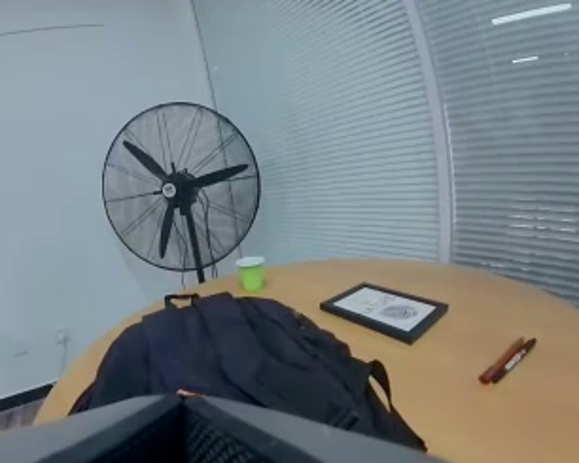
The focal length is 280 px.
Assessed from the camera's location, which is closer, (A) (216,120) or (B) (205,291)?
(B) (205,291)

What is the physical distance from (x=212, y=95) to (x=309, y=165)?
76.2cm

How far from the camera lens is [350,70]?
0.95 metres

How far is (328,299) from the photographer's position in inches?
24.32

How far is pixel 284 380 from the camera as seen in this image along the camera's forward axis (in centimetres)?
30.7

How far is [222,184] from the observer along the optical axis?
1269 mm

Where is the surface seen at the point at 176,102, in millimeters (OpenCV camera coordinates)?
(-447, -565, 1119)

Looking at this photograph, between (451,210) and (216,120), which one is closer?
(451,210)

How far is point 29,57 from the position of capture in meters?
0.99

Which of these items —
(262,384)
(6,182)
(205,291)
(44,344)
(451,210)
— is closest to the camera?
(262,384)

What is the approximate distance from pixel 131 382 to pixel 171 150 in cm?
110.3

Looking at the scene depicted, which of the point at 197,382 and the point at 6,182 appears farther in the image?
the point at 6,182

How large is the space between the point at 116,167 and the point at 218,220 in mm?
551

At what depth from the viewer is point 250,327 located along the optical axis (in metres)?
0.45

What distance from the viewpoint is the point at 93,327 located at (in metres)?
1.29

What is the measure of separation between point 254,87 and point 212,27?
1.612 ft

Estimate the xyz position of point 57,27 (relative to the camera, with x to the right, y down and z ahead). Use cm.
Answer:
(-115.7, -121.1, 107.3)

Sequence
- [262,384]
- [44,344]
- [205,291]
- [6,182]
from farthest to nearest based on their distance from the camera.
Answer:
[44,344] → [6,182] → [205,291] → [262,384]

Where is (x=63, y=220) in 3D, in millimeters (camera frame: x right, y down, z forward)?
(-1144, -84, 1170)

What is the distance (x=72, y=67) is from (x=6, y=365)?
5.736 ft

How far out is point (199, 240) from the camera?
135.2 cm

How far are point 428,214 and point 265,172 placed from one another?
74.2 centimetres

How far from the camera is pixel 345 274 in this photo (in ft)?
2.58
